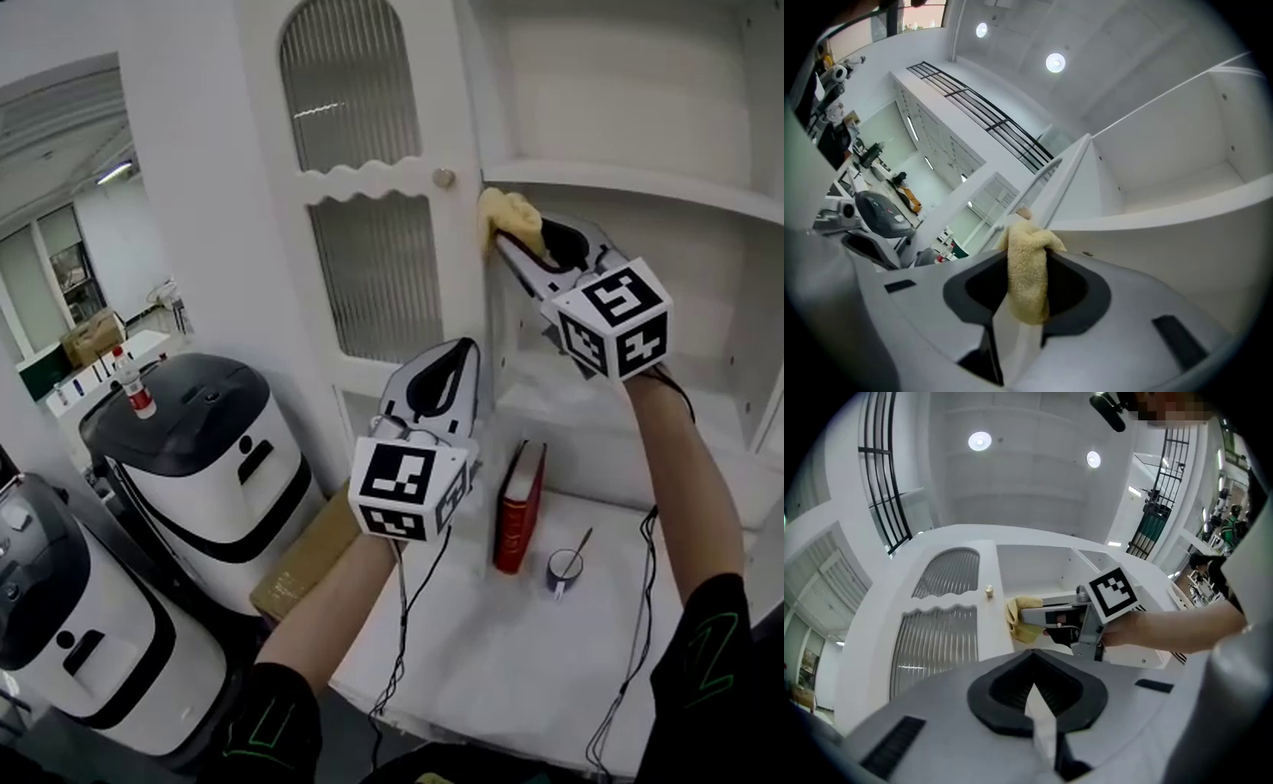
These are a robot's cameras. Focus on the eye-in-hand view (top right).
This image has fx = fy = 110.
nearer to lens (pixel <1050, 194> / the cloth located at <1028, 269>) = cloth located at <1028, 269>
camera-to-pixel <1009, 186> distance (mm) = 1855
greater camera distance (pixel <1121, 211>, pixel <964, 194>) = pixel <964, 194>
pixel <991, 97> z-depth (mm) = 2415
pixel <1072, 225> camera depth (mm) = 114
